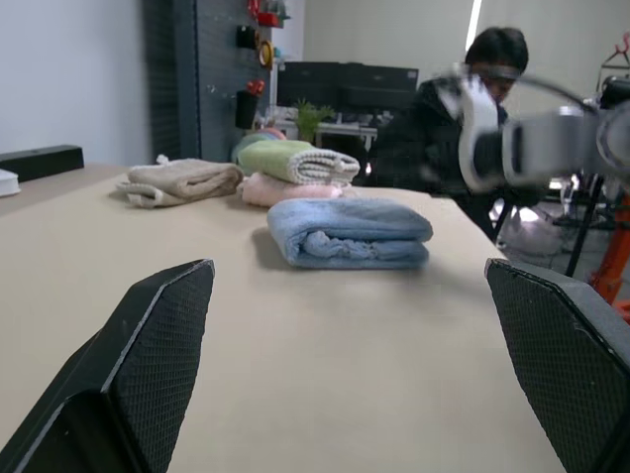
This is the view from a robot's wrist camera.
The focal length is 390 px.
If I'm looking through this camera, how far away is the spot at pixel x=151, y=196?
20.5 in

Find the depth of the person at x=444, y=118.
13.7 in

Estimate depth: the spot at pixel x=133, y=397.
2.4 in

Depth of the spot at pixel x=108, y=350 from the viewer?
2.4 in

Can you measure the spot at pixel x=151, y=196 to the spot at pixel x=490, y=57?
41.4 in

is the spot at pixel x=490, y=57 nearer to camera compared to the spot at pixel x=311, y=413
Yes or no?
No

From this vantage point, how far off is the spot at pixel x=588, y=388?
2.5 in

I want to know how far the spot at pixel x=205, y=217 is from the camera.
19.7 in

